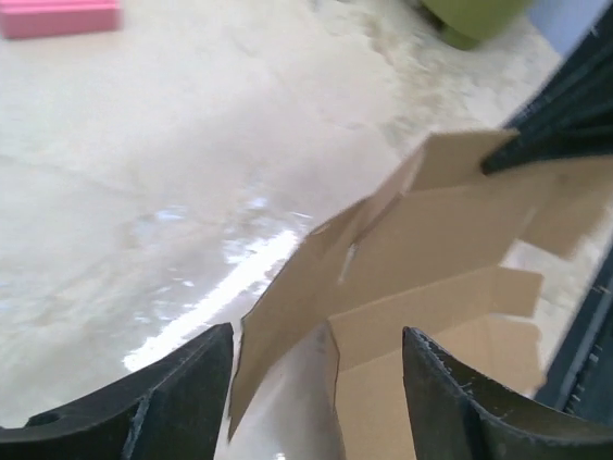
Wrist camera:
Query: A card covers exactly one half of the image, left or right. Which half must it be if the part of the small red box at column 22, row 19 is showing?
Result: right
Query: If you cut the picture in two and binned the half without the part of the small red box at column 22, row 19, which half, right or left, did you bin?
Result: right
Query: If someone looks at a mirrored copy of this photo, which side, right or left, should they search for the cardboard at column 411, row 256?
Result: left
